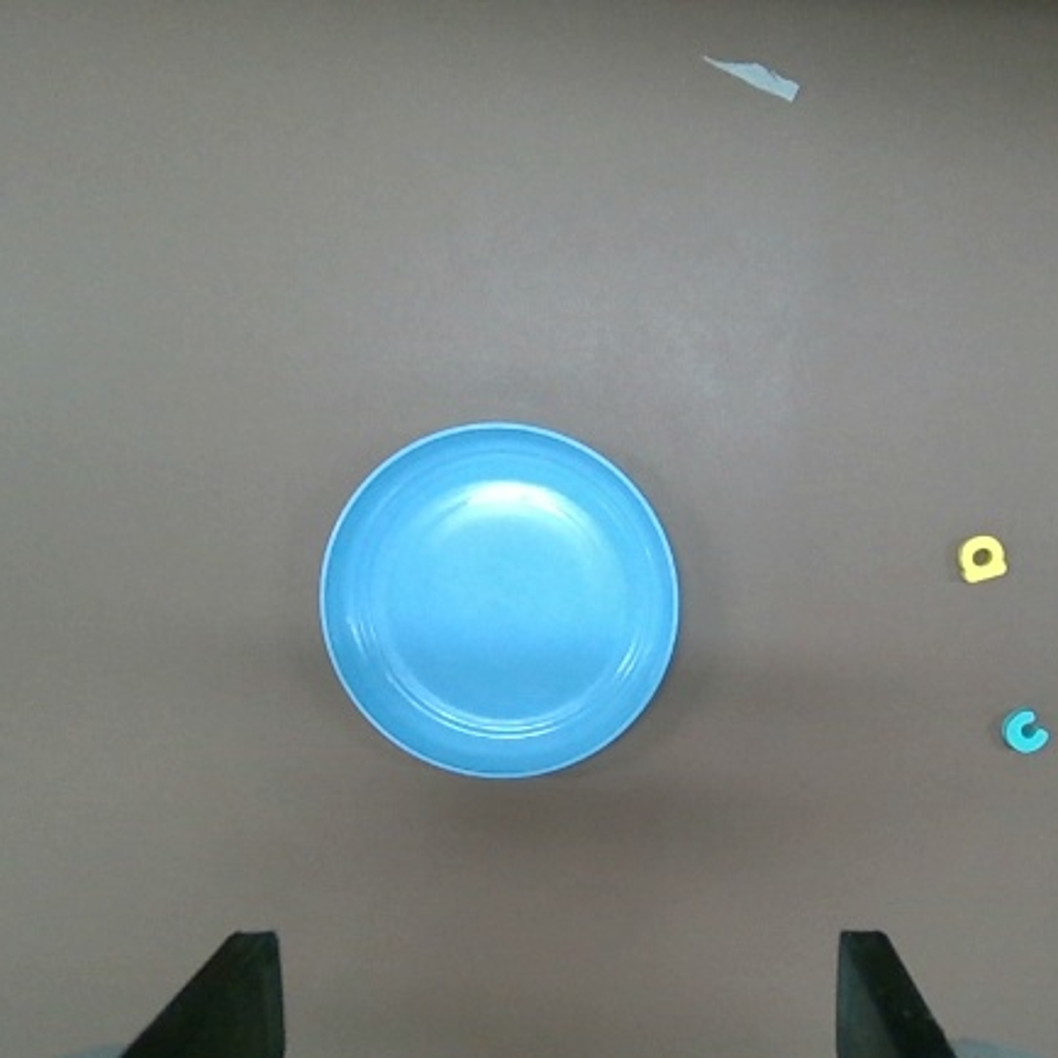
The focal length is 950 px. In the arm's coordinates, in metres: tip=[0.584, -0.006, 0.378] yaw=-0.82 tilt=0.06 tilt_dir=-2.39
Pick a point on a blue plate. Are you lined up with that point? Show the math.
Blue plate: at (498, 571)
Spot straight below the gripper: (604, 607)
Offset right in the picture ≈ -0.060 m
Offset up in the picture ≈ 0.022 m
Picture right, in the arm's axes = (cos(yaw), sin(yaw)) = (cos(-0.82), sin(-0.82)) = (0.682, -0.731)
Picture up, in the arm's axes = (-sin(yaw), cos(yaw)) = (0.731, 0.682)
Move = offset right × picture right + offset up × picture up = -0.060 × (0.682, -0.731) + 0.022 × (0.731, 0.682) = (-0.025, 0.059) m
New position = tip + move = (0.584, -0.006) + (-0.025, 0.059) = (0.559, 0.053) m
Distance to move = √((-0.025)² + 0.059²) = 0.064 m
Lined up (within 0.02 m)? 0.064 ≥ 0.02, so no
